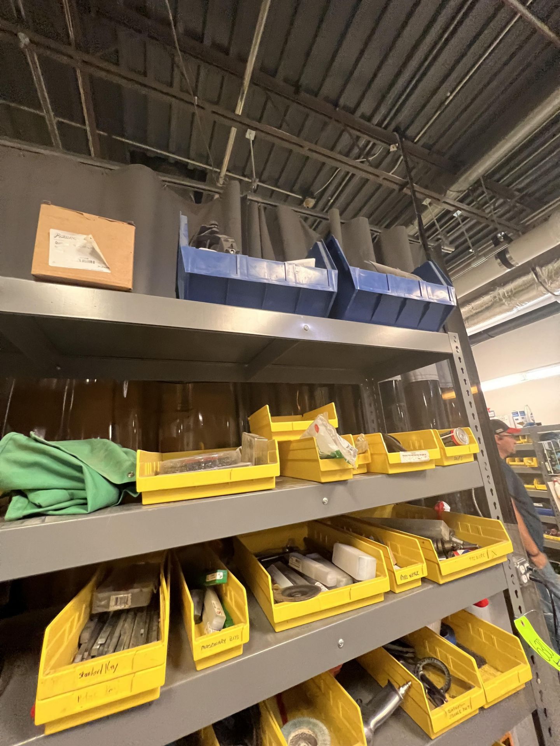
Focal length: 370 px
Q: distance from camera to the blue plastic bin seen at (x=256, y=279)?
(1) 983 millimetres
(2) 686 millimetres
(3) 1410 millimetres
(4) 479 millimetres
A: (1) 983 millimetres
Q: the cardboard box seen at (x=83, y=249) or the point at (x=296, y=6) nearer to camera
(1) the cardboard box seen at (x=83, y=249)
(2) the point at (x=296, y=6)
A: (1) the cardboard box seen at (x=83, y=249)
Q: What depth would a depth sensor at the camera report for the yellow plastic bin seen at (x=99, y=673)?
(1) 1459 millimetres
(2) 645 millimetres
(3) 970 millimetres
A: (2) 645 millimetres
